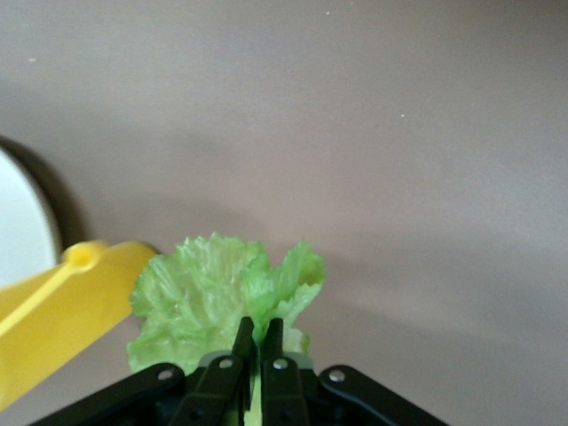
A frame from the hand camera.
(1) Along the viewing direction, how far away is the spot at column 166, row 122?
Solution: 9.5 inches
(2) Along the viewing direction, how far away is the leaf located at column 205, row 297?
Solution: 6.3 inches
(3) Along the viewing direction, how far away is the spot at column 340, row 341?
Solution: 9.7 inches
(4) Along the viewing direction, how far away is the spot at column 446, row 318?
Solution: 9.4 inches
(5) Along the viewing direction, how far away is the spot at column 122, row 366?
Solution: 10.6 inches
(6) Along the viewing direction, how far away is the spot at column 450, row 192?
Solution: 8.9 inches
